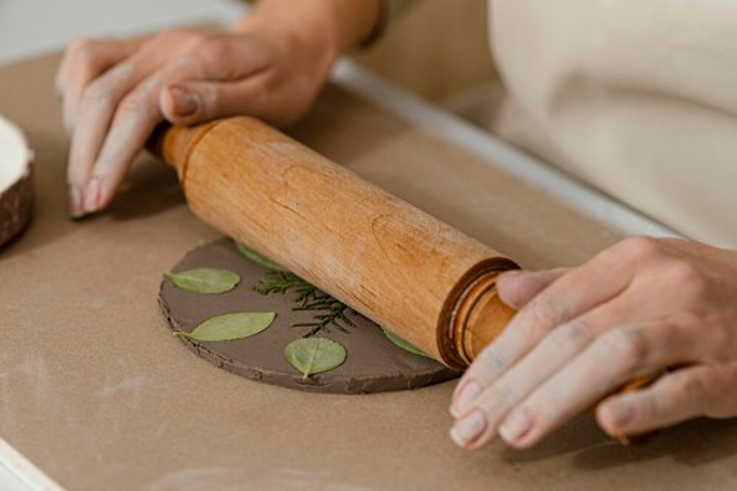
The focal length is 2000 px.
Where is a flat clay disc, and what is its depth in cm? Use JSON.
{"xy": [272, 341], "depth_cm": 116.4}
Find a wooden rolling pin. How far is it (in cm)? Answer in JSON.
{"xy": [344, 237], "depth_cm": 116.6}
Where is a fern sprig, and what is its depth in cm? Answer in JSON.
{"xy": [308, 302], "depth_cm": 120.8}
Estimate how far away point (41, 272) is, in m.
1.260
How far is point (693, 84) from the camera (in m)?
1.307
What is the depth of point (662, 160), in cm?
137.3
